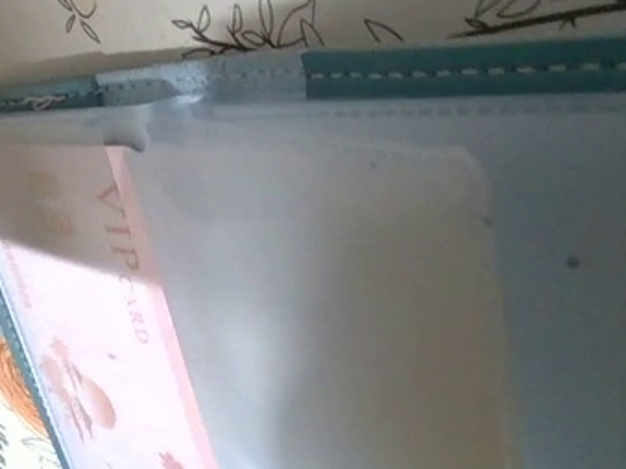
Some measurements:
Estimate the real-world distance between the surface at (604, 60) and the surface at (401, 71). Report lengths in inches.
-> 0.8 inches.
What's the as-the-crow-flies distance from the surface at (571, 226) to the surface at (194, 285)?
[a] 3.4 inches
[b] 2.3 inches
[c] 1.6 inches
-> b
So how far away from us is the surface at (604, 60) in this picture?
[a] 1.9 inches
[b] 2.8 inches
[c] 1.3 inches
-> b
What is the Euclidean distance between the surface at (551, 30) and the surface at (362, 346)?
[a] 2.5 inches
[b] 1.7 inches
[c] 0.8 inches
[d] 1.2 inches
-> b
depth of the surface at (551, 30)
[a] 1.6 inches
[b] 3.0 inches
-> b
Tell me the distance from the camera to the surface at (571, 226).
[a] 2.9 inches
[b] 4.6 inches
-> a
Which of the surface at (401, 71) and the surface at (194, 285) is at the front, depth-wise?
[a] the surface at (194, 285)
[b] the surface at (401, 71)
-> b
